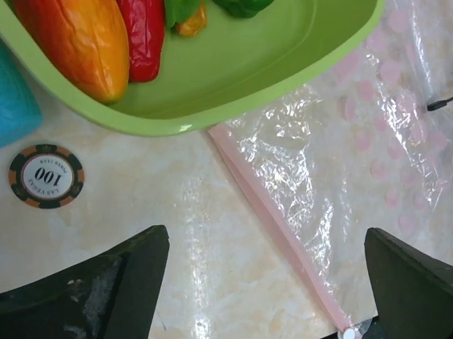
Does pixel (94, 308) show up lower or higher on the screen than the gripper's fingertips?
lower

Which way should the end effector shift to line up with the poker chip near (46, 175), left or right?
left

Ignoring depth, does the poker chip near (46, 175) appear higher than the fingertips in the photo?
yes

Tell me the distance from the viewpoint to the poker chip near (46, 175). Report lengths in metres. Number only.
0.210

